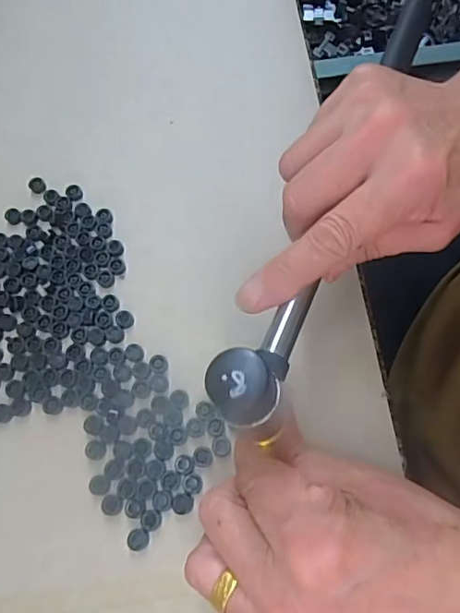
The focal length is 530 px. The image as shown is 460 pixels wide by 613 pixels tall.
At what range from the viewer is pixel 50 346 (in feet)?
0.945

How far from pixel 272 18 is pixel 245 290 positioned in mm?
252

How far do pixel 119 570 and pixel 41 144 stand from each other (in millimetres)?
247

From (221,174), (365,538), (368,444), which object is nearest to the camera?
(365,538)

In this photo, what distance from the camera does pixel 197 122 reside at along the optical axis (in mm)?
336

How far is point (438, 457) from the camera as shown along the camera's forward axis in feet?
0.930

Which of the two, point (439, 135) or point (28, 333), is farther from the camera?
point (28, 333)

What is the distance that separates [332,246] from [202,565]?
0.134 m

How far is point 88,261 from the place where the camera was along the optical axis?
30.4 cm

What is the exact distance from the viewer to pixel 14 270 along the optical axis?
0.307 metres

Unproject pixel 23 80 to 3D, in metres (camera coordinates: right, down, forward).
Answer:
(-0.143, -0.158, 0.365)

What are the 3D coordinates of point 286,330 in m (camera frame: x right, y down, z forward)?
(0.023, 0.009, 0.212)

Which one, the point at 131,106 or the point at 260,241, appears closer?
the point at 260,241

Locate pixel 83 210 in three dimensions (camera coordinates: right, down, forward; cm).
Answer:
(-8.6, -5.8, 31.6)

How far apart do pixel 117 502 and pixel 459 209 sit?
0.661 feet

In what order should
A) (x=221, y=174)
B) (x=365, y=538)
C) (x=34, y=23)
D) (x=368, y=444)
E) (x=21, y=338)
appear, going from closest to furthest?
1. (x=365, y=538)
2. (x=368, y=444)
3. (x=21, y=338)
4. (x=221, y=174)
5. (x=34, y=23)

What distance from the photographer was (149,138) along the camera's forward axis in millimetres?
334

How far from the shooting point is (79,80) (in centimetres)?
36.3

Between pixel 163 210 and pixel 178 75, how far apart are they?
0.362ft

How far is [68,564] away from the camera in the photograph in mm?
253

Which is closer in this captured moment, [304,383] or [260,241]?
[304,383]

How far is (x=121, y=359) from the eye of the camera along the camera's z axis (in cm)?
28.2
